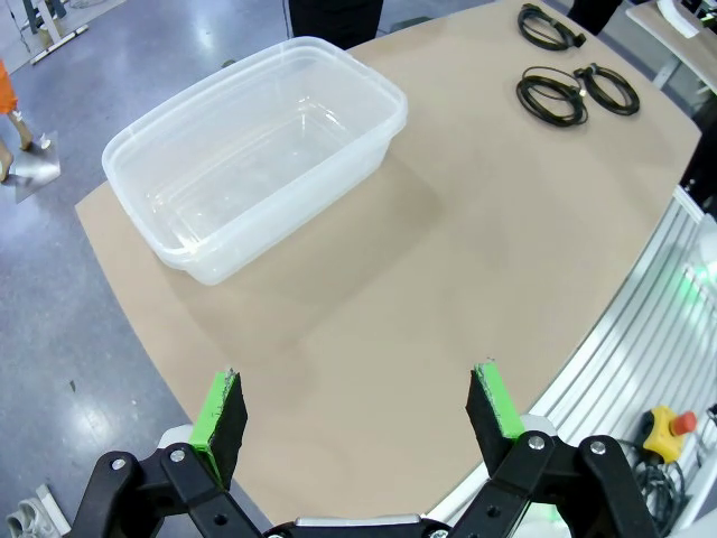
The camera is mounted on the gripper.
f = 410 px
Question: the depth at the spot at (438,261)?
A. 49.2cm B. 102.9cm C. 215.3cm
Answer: A

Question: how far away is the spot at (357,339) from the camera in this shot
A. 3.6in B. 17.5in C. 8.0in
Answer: B

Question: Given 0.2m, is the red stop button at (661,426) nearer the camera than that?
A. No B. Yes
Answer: A

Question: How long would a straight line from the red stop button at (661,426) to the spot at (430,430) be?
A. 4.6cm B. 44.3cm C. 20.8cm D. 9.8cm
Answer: B

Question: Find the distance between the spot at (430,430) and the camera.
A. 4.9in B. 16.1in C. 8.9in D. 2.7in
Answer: B

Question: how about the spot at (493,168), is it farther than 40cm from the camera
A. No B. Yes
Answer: B

